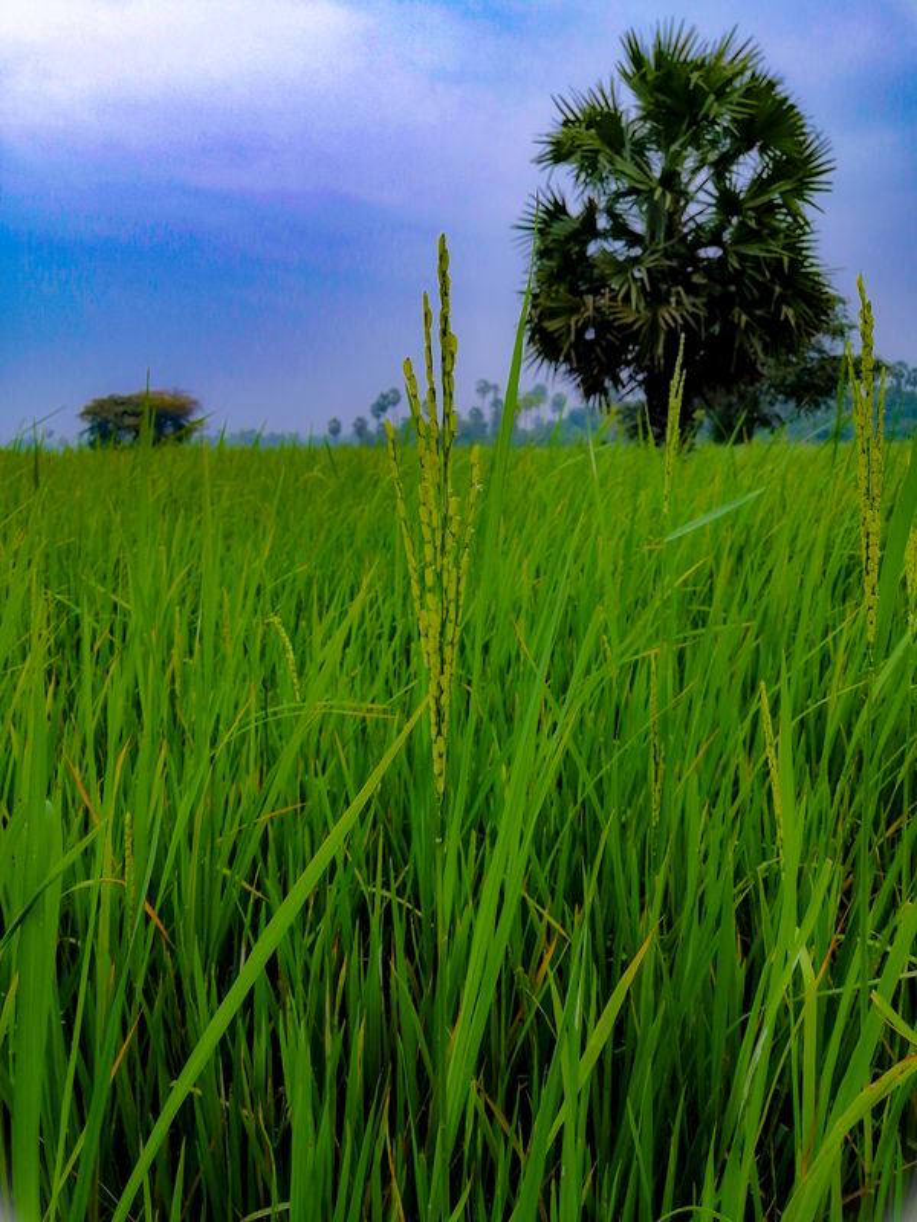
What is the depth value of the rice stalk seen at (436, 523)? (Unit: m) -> about 0.581 m
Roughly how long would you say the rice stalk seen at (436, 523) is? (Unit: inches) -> about 9.1 in
